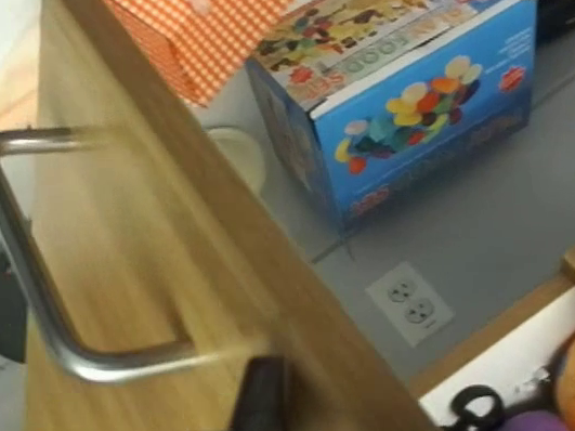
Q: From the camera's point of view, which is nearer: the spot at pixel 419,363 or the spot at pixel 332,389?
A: spot at pixel 332,389
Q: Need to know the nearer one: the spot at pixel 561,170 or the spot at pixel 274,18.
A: spot at pixel 274,18
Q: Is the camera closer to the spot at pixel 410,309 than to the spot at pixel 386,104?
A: no
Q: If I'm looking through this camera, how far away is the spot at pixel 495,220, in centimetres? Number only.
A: 102.0
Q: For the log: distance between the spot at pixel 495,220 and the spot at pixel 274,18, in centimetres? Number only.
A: 39.0
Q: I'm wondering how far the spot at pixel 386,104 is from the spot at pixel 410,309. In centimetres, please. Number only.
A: 28.0
